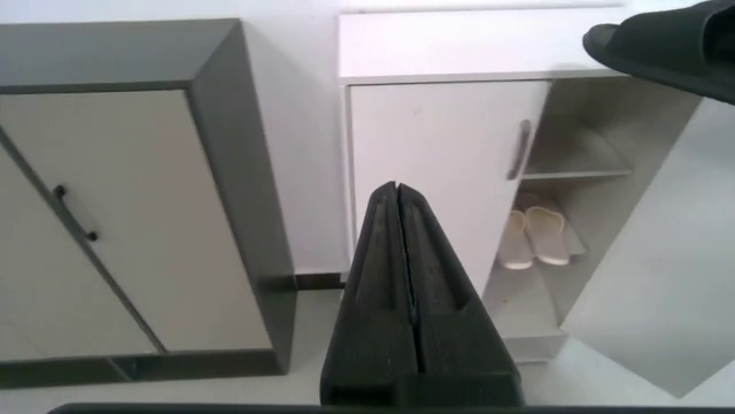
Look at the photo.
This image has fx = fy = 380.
Relative to the camera, point x=37, y=346 sits at a depth of 835 mm.
Weighing point x=271, y=120 against point x=154, y=146 for camera distance, the nearer is point x=154, y=146.
Weighing point x=435, y=52 against point x=317, y=263 for camera distance, the nearer is point x=435, y=52.
